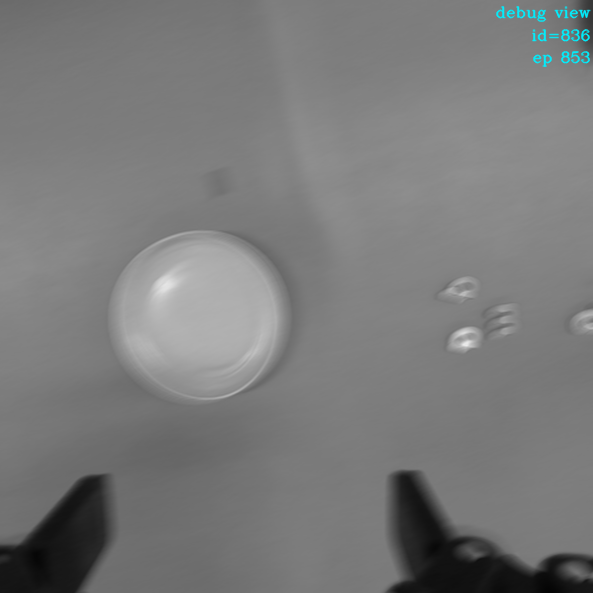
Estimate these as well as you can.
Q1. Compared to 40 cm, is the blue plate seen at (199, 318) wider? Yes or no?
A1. no

